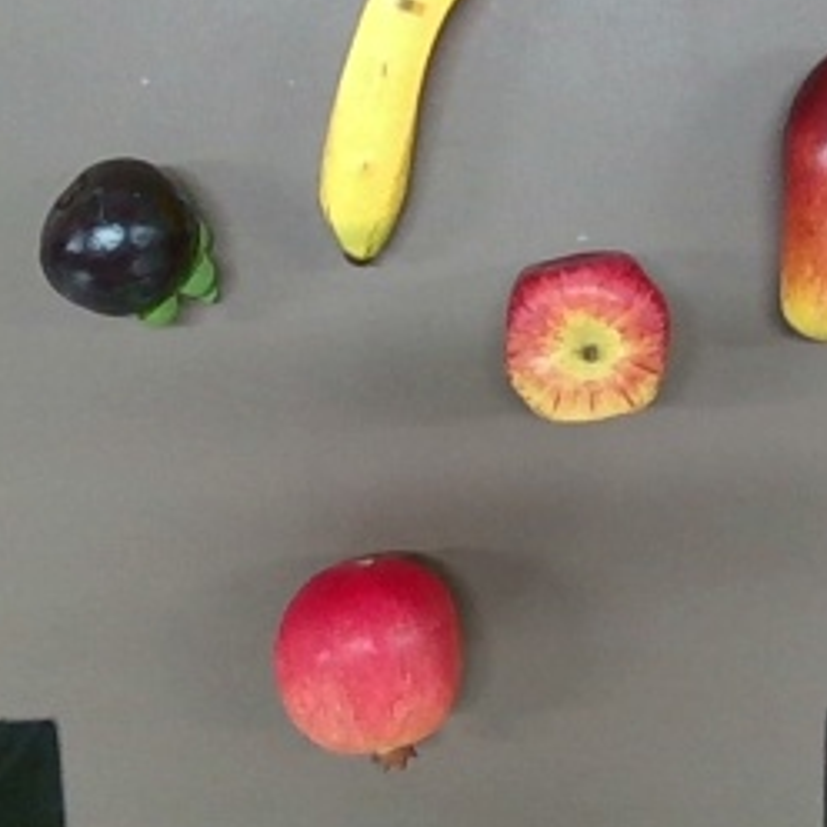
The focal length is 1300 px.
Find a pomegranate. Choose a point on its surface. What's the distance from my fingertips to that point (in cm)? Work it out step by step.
Where the fingertips would meet: pixel (452, 743), depth ≈ 16.4 cm
Pomegranate: pixel (371, 638), depth ≈ 50.9 cm
Forward = object depth − fingertip depth = 50.9 − 16.4 = 34.5 cm
Right of the fingertips ≈ -5.4 cm
Down from the fingertips ≈ 8.9 cm
Distance = √(forward² + right² + down²) = √(34.5² + (-5.4)² + 8.9²) = 36.0 cm
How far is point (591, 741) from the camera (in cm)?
57.7
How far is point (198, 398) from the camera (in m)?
0.559
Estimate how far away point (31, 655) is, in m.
0.580
